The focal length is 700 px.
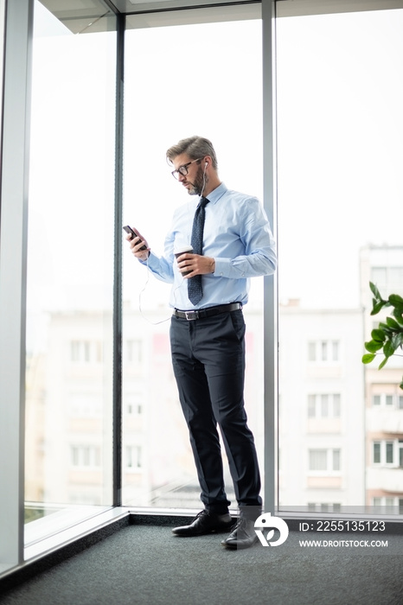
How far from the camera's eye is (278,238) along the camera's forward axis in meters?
3.00

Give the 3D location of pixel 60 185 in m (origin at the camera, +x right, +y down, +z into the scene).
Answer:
(-0.55, -0.46, 2.72)

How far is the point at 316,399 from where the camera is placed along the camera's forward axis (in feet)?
9.66

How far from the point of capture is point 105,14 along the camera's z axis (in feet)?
10.2

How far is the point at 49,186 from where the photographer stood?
2.63 m

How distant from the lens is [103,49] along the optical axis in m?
3.11

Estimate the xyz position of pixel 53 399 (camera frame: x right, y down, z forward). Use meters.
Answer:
(-0.56, 0.37, 2.64)

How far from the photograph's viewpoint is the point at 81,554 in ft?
8.22

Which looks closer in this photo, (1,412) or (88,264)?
(1,412)

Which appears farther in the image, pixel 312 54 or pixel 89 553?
pixel 312 54

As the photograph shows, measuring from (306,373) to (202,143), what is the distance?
1.05m

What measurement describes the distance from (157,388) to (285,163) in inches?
44.6

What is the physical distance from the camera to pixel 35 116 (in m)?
2.52

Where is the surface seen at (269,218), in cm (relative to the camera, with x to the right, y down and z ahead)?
(29, -36, 296)

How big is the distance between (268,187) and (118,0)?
1084 mm

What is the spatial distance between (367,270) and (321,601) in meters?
1.42

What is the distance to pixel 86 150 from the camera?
293 cm

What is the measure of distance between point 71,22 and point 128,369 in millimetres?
1480

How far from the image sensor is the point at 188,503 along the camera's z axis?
3047 millimetres

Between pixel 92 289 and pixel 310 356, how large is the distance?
3.18 feet
